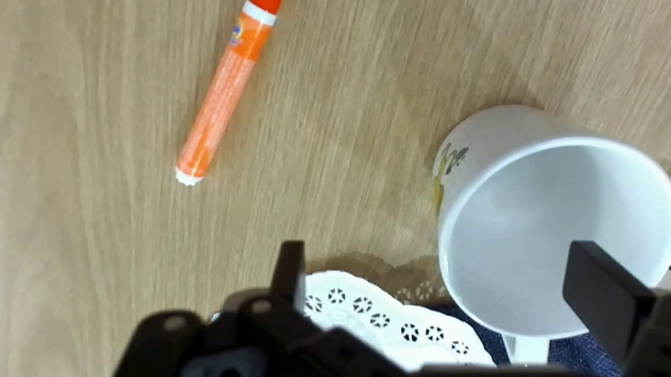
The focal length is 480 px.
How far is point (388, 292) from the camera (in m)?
0.308
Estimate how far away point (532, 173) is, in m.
0.273
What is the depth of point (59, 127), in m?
0.264
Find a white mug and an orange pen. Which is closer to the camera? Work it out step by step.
White mug: pixel (545, 186), depth ≈ 27.4 cm
Orange pen: pixel (255, 20), depth ≈ 22.7 cm
Comparison: 22.7 < 27.4
Answer: orange pen
